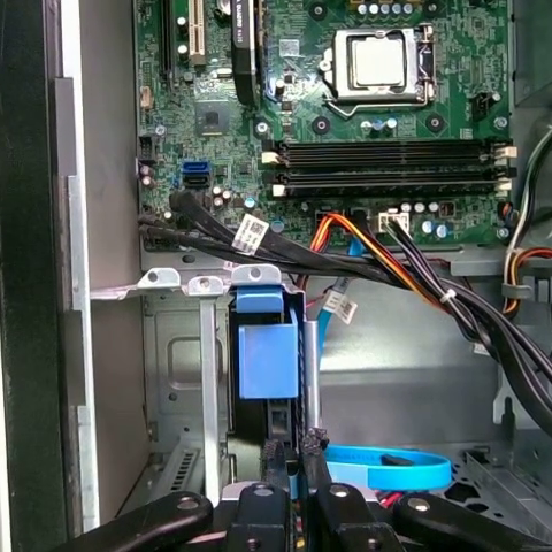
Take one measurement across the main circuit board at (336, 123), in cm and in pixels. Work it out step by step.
Physical size ≈ 24.4 cm
Edges: (138, 123), (508, 123)
Apparent size = 508 − 138 = 370 px
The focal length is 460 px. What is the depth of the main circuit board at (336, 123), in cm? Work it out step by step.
Distance from the camera = focal length × physical size ÷ apparent size = 460 × 24.4 ÷ 370 = 30.3 cm
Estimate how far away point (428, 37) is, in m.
0.295
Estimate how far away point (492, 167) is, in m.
0.291
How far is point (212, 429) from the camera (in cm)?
16.6
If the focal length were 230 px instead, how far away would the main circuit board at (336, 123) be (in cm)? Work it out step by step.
Distance from the camera = focal length × physical size ÷ apparent size = 230 × 24.4 ÷ 370 = 15.2 cm
